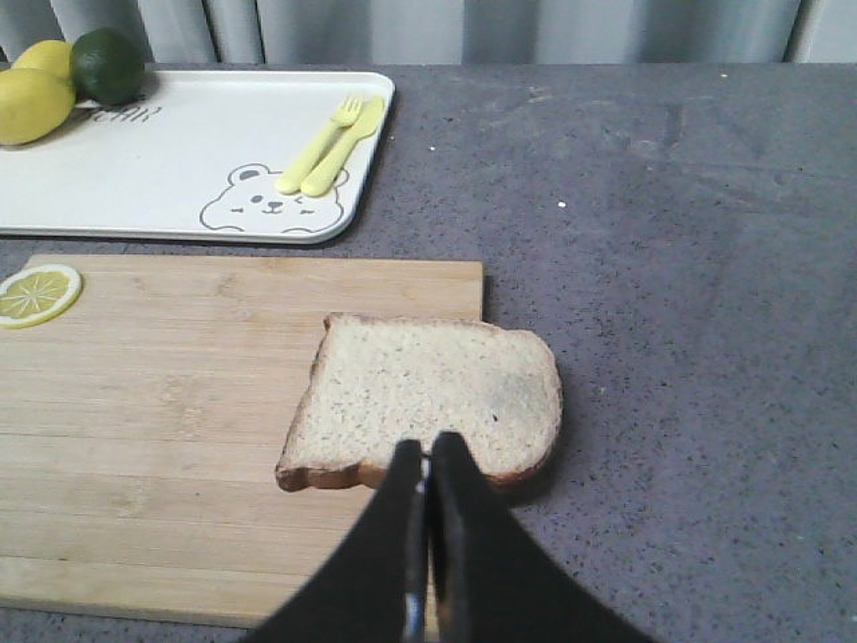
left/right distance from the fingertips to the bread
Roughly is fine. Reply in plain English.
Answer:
Compared with the fingertips, the bread sits off to the side by 0.02 m left.
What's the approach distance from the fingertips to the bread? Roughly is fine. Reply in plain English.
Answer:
Counting only the direction the gripper points, the bread is ahead of the jaw tips by 0.22 m.
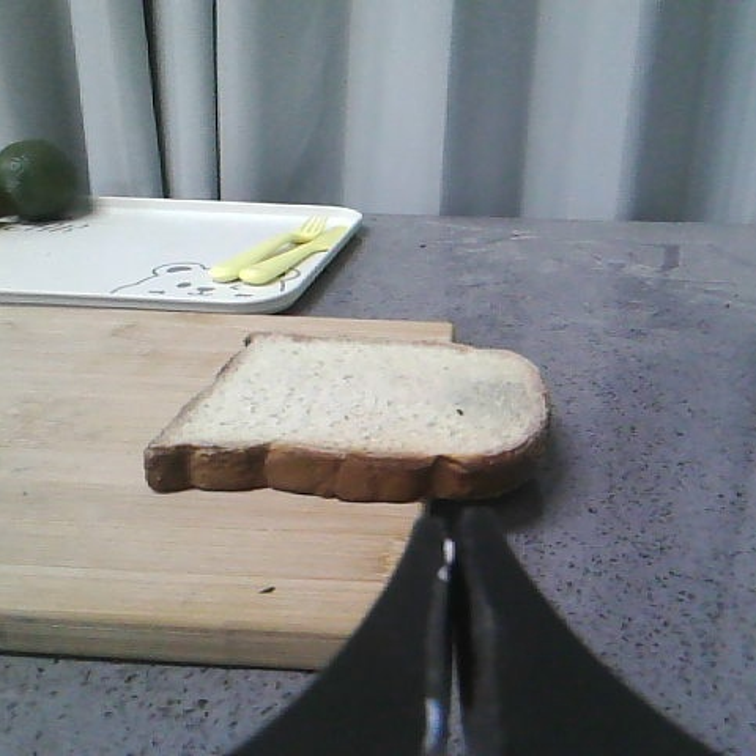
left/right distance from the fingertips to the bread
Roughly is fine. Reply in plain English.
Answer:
Compared with the fingertips, the bread sits off to the side by 0.04 m left.
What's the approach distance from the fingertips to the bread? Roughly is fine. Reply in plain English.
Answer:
Counting only the direction the gripper points, the bread is ahead of the jaw tips by 0.17 m.
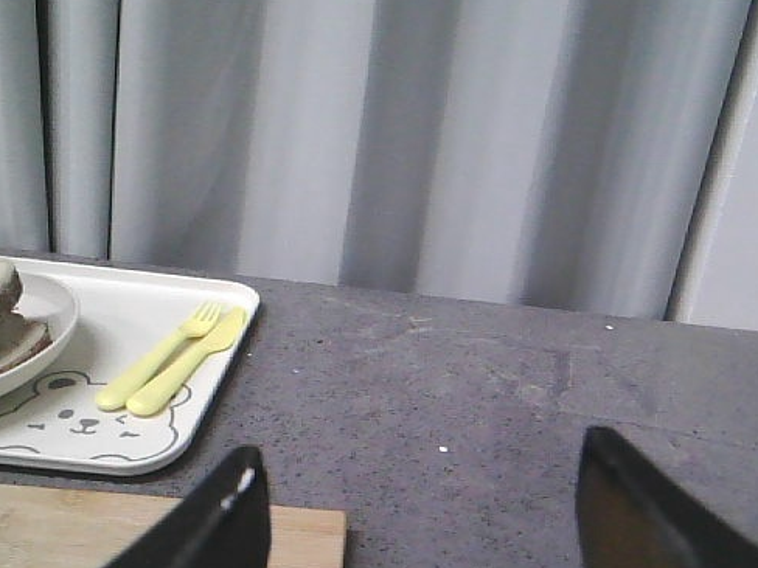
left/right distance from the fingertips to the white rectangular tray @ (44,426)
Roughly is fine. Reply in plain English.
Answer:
Compared with the fingertips, the white rectangular tray sits off to the side by 0.24 m left.
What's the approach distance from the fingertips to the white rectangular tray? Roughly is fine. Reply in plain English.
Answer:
Counting only the direction the gripper points, the white rectangular tray is ahead of the jaw tips by 0.32 m.
